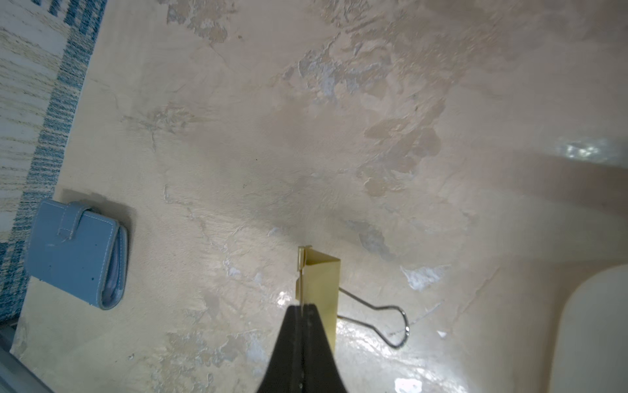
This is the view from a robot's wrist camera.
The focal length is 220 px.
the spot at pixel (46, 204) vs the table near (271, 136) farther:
the spot at pixel (46, 204)
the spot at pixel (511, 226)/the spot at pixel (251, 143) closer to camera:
the spot at pixel (511, 226)
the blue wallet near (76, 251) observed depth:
0.193 meters
